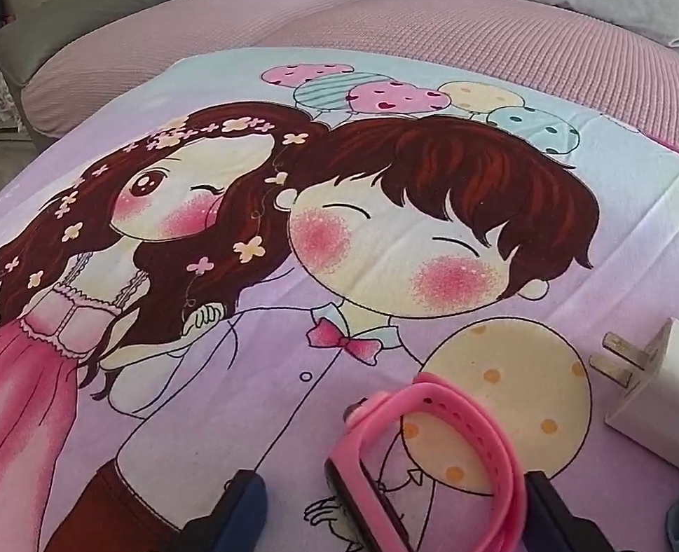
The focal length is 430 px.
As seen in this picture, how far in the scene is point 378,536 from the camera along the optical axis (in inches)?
3.41

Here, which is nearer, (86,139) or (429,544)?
(429,544)

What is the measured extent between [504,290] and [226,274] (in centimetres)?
10.7

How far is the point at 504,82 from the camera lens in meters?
0.297

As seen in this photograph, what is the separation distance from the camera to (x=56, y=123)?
2.562ft

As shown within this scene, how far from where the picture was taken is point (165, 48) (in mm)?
574

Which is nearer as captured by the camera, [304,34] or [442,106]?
[442,106]

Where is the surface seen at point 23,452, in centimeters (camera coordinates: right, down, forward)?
(-12.2, 5.7, 12.0)

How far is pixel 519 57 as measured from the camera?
355mm

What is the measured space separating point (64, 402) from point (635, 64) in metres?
0.578

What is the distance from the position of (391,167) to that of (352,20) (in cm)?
37.4

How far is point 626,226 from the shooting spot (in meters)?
0.170

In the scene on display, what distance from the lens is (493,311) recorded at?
14.5 cm

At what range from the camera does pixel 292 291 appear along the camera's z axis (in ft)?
0.526

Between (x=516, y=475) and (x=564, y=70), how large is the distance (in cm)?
38.4

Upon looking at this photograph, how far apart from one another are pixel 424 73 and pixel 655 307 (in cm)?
23.4

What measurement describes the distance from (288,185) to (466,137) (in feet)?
0.323

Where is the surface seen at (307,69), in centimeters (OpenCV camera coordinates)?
(-2.7, -16.1, 30.5)

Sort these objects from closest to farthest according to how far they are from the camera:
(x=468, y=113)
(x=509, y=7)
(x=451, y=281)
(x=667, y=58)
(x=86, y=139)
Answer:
(x=451, y=281)
(x=468, y=113)
(x=86, y=139)
(x=667, y=58)
(x=509, y=7)

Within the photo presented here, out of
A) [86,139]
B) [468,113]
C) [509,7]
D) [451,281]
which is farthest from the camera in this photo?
[509,7]

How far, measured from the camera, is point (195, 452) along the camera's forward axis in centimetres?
12.1

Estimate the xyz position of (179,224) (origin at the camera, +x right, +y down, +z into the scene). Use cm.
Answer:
(-7.3, -2.6, 18.9)

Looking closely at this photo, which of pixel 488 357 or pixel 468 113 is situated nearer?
pixel 488 357
